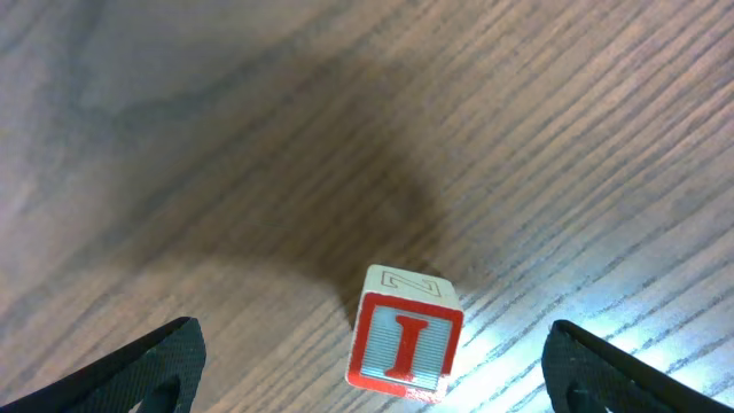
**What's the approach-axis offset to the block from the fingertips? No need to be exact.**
10 millimetres

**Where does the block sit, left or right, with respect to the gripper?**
Right

